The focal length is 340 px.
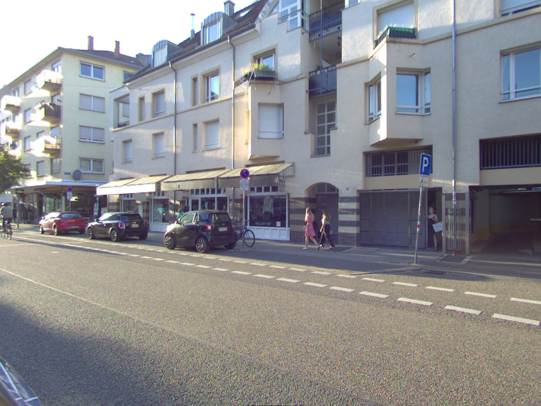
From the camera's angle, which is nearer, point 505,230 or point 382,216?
point 382,216

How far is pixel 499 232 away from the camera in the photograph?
720 inches

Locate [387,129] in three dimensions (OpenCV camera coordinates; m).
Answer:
(4.16, -2.53, 11.98)

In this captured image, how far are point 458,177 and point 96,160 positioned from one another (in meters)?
33.0

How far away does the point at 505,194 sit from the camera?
18388mm

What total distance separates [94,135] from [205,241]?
27604 millimetres

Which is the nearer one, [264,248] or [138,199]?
[264,248]

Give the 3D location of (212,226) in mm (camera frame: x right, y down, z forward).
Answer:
(-2162, 858, 12531)

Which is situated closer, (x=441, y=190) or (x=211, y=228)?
(x=211, y=228)

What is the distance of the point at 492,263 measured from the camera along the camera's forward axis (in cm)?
976

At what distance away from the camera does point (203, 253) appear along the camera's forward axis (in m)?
12.3

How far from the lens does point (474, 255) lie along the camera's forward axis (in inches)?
437

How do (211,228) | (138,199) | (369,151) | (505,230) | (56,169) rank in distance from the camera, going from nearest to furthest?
(211,228), (369,151), (505,230), (138,199), (56,169)

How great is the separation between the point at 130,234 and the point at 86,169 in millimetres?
20940

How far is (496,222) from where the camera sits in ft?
60.4

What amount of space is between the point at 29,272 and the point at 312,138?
11434mm

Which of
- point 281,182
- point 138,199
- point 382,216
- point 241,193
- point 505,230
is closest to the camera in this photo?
point 382,216

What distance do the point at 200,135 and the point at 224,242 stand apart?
909 centimetres

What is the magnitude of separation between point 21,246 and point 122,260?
6.91m

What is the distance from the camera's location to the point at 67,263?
9.32 m

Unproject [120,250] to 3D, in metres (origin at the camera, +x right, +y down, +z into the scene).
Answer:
(-5.84, 1.79, 13.12)

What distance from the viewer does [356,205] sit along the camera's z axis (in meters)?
13.7

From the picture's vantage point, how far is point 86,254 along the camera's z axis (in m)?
11.3
